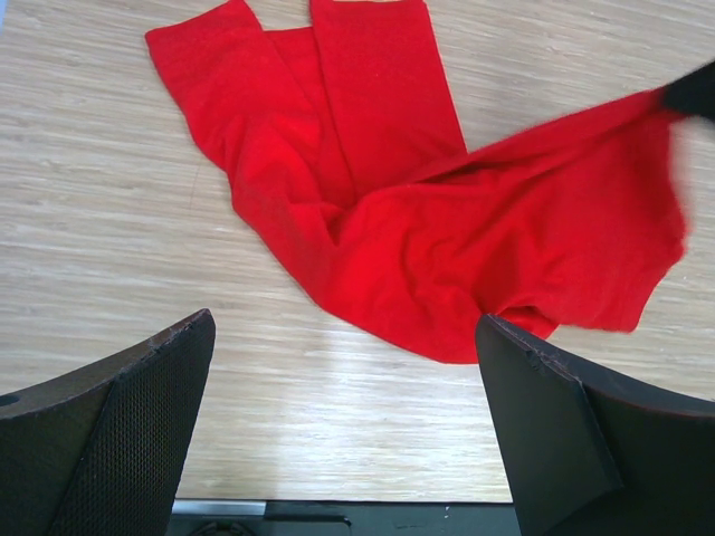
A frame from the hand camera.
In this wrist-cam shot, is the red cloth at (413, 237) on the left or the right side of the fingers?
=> Right.
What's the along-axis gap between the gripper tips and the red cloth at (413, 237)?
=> 18.6 centimeters.
